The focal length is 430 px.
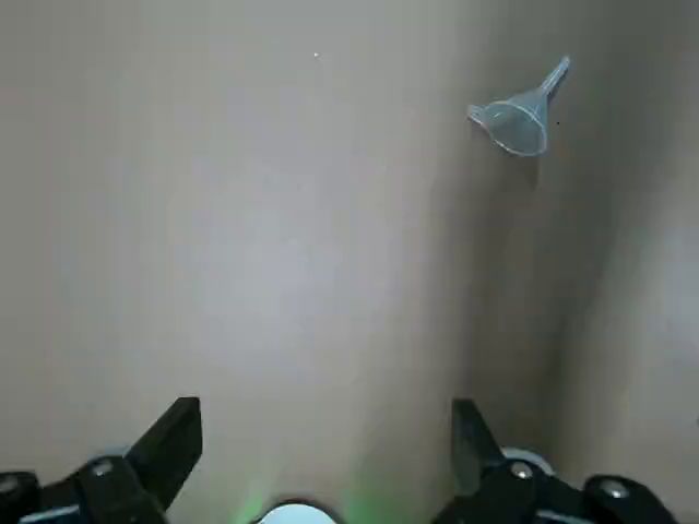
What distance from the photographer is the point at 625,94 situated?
0.549 metres

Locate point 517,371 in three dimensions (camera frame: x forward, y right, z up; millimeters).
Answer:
(637, 250, -156)

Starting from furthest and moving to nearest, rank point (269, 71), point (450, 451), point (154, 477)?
point (450, 451)
point (269, 71)
point (154, 477)

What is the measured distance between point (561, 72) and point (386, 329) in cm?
42.0

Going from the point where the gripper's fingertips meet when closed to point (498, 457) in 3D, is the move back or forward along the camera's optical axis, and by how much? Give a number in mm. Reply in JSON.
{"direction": "back", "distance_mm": 50}

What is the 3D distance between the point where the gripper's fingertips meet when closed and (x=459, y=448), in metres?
0.049

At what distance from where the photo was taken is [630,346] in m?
0.620

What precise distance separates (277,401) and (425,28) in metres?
0.575

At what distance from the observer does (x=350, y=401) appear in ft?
2.170

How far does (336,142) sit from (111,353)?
0.480 m

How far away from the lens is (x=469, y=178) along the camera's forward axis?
58.1 centimetres

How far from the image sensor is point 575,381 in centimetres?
63.6

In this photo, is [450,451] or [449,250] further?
[450,451]

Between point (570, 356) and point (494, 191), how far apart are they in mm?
274

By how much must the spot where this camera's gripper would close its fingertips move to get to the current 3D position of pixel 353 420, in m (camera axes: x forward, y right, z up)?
(0.513, 0.011, -0.191)

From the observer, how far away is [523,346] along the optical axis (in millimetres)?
628

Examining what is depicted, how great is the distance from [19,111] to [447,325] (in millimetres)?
684

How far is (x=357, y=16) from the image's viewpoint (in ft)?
1.792

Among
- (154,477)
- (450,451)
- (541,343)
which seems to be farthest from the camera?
(450,451)

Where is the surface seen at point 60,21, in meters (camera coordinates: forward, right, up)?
(0.566, -0.391, 0.332)

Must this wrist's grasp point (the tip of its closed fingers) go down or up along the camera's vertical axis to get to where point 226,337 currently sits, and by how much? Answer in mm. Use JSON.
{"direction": "down", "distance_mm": 57}

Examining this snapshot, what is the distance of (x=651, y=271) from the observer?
0.595 meters

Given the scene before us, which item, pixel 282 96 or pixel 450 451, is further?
pixel 450 451

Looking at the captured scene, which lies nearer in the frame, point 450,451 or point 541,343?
point 541,343

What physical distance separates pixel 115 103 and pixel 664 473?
39.05 inches

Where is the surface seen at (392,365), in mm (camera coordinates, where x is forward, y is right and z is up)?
(644, 63, -148)

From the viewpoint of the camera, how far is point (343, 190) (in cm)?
59.4
